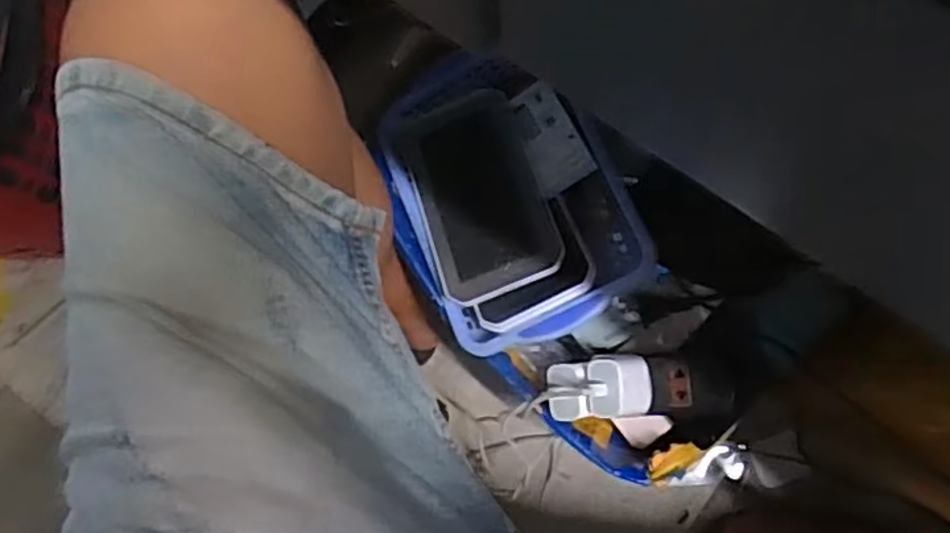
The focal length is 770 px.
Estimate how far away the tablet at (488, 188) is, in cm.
60.7
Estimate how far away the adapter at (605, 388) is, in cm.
57.8
